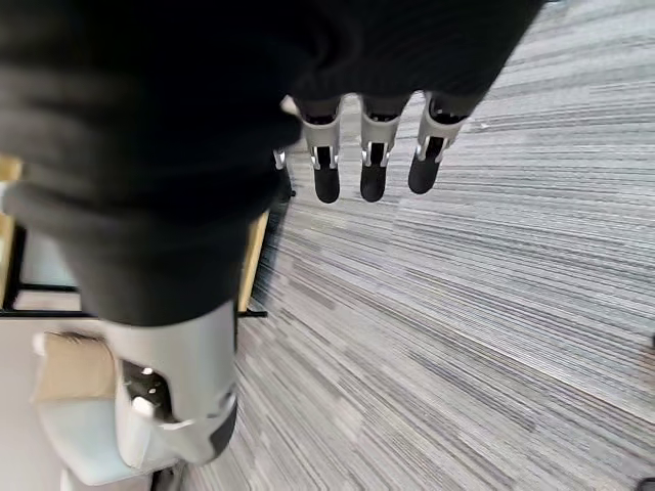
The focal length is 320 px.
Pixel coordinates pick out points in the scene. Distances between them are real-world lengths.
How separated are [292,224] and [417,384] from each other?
0.736m

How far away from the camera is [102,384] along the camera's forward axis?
153.2 cm

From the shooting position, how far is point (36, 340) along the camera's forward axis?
1407 mm

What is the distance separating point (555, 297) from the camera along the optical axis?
1.777 ft

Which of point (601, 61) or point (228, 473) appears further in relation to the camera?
point (228, 473)

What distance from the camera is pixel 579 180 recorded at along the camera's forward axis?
0.536 metres

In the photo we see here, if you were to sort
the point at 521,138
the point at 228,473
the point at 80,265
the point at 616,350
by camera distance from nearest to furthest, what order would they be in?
1. the point at 80,265
2. the point at 616,350
3. the point at 521,138
4. the point at 228,473

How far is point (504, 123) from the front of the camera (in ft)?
2.126

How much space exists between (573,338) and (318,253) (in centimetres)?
70.6

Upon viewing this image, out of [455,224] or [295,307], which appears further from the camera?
[295,307]

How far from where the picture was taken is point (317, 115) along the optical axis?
4.44 inches

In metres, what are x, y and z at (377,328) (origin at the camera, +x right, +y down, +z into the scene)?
(0.163, 0.176, 0.831)

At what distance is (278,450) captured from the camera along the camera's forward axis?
1091 millimetres

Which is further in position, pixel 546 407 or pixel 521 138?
pixel 521 138

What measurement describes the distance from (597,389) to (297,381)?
0.790m

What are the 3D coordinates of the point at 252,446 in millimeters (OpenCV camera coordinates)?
(-241, 715, 1230)

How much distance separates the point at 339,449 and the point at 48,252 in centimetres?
112.8

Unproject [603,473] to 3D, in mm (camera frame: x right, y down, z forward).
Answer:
(420, 309, 455)

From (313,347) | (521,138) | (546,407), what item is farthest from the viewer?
(313,347)

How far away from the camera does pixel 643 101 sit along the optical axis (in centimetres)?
48.0

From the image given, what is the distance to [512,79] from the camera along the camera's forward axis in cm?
64.6

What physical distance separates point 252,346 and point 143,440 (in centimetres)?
57.8

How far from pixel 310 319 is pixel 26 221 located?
103.4 centimetres
